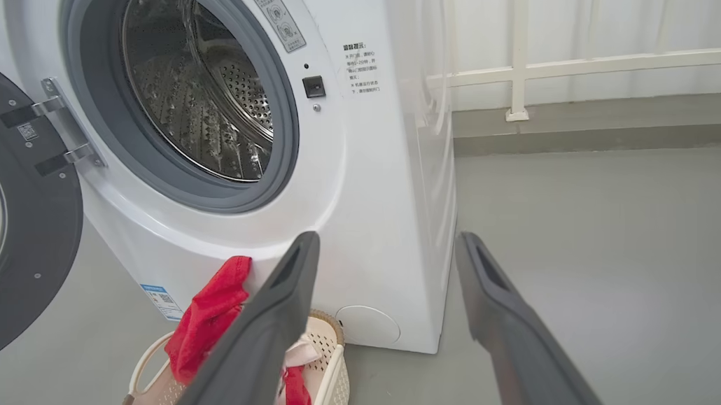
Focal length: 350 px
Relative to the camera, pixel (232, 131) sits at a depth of 87 centimetres.
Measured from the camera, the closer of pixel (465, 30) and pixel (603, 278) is pixel (603, 278).
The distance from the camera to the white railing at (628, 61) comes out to 106 centimetres.
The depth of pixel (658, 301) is 59 centimetres.
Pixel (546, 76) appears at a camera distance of 115 centimetres.
